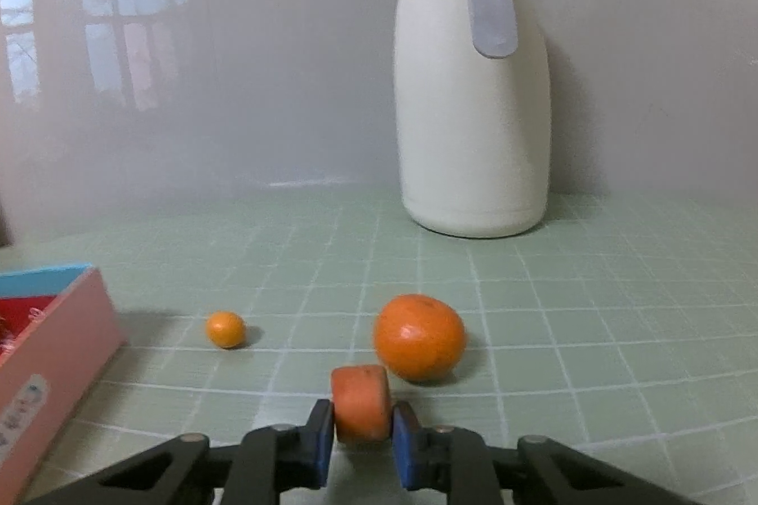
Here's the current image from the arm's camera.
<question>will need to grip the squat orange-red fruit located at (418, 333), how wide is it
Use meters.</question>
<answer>0.041 m</answer>
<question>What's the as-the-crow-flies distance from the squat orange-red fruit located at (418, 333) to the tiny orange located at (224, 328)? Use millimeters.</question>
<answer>114 mm</answer>
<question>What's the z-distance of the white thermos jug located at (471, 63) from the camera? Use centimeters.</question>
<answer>24.5 cm</answer>
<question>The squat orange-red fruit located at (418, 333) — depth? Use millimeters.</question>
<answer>177 mm</answer>
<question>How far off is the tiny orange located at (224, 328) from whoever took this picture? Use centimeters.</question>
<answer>22.8 cm</answer>
